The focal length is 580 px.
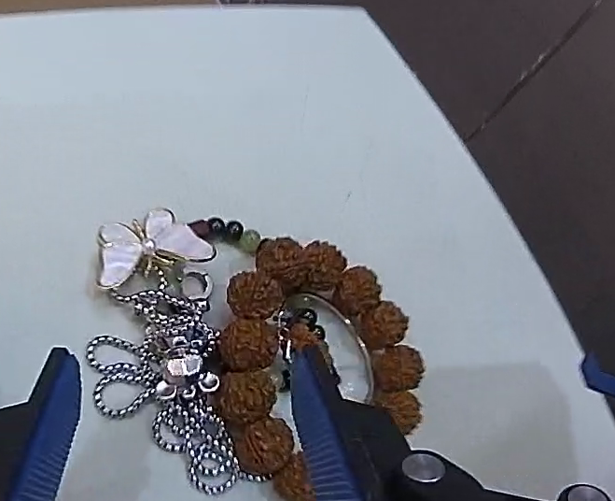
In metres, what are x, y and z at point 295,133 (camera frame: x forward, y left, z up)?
(0.267, 0.005, 0.055)

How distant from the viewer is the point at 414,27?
2.454 ft

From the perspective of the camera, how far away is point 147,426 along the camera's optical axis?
0.170 metres

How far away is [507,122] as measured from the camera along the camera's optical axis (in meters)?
0.678

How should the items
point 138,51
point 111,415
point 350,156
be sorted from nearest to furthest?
point 111,415, point 138,51, point 350,156

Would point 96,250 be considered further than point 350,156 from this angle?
No

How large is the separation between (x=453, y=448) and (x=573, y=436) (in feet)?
0.291

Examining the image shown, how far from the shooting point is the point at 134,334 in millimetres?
183

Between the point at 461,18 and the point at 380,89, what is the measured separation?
45.2 cm

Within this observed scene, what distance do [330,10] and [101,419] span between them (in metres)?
0.280

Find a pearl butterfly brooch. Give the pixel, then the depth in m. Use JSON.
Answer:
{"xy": [149, 249], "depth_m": 0.189}

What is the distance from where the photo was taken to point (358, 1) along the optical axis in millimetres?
807

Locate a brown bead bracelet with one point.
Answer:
[376,341]

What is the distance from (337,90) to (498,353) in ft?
0.520

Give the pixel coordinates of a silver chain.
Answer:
(174, 393)

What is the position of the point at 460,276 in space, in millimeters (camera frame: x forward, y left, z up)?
(276, -76, -13)

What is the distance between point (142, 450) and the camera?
0.165 m

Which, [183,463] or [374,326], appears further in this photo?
[374,326]

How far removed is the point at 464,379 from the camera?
24.6cm

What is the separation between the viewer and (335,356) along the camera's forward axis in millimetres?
218
